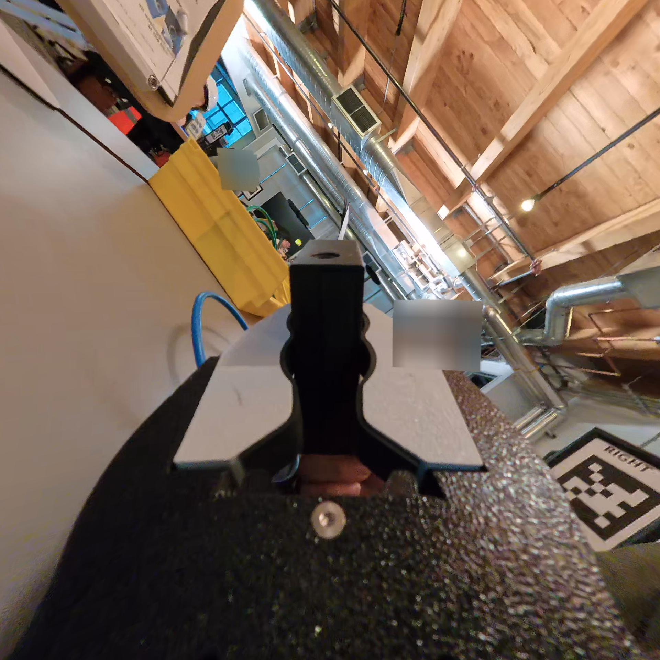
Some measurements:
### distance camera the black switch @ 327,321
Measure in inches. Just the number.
3.7

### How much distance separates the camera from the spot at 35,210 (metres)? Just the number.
0.169

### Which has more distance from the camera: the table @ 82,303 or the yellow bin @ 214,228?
yellow bin

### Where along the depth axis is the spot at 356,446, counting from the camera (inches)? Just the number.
3.0

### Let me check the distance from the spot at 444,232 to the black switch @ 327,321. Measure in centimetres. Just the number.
417.5

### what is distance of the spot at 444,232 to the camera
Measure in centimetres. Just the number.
374.0

